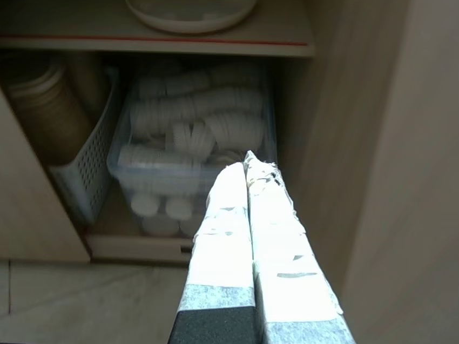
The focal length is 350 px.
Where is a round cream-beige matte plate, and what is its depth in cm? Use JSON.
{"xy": [171, 19], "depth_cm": 53.2}
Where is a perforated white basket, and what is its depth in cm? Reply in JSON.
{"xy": [82, 179], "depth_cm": 69.1}
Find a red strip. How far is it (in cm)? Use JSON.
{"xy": [241, 42], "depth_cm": 49.2}
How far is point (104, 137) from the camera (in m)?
0.752
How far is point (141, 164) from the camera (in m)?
0.607
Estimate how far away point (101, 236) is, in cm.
73.2
